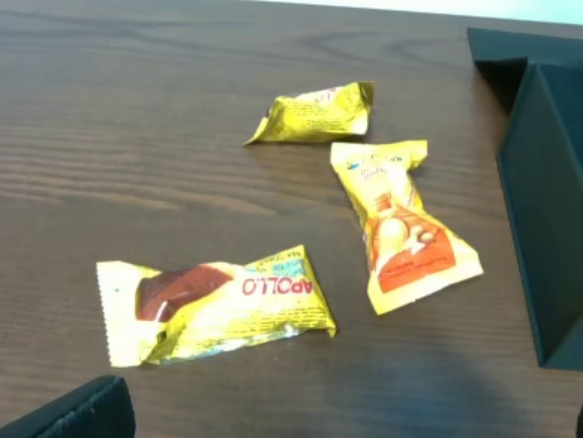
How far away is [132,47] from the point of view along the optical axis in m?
0.492

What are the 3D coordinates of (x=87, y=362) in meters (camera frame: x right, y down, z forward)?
(-0.100, 0.071, 0.252)

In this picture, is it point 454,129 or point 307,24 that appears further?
point 307,24

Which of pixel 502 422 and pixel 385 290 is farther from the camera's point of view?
pixel 385 290

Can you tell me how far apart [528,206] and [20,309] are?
0.962 feet

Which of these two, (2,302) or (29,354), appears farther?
(2,302)

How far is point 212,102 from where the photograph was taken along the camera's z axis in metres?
0.421

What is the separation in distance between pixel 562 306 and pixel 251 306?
154 mm

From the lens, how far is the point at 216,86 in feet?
1.440

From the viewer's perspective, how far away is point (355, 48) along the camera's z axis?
0.491 metres

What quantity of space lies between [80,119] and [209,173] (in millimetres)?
128

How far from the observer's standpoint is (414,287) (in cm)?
26.6

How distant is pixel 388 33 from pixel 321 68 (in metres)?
0.109

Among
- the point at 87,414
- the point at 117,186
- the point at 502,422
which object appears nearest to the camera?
the point at 87,414

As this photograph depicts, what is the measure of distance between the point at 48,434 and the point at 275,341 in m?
0.185

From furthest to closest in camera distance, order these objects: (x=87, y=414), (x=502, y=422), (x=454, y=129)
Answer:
1. (x=454, y=129)
2. (x=502, y=422)
3. (x=87, y=414)

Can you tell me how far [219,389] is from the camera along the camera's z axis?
23.8 cm

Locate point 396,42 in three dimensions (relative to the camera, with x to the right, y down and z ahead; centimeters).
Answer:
(11.0, -18.3, 50.0)

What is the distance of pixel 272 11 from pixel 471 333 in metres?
0.439

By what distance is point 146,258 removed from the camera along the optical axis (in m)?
0.299

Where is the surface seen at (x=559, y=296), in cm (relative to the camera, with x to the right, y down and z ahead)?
(13.3, 3.8, 22.6)

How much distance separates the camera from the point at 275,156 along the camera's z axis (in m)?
0.367

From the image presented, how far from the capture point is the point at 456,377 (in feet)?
0.771
